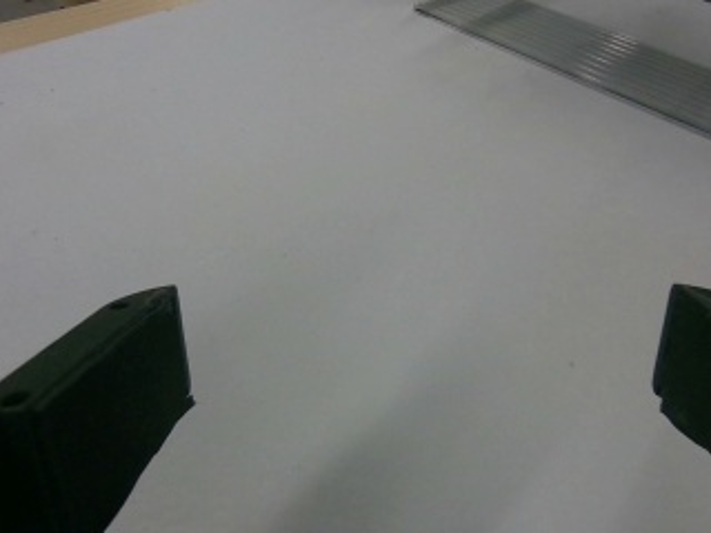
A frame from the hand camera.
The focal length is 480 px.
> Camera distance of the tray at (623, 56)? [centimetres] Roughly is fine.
around 35cm
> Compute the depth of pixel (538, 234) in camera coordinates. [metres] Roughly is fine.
around 0.22m
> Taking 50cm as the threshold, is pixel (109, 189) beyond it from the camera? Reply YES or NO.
NO
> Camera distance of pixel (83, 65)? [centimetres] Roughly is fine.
around 30cm
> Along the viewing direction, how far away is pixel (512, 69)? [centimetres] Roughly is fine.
around 33cm
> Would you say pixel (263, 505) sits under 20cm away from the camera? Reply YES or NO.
YES
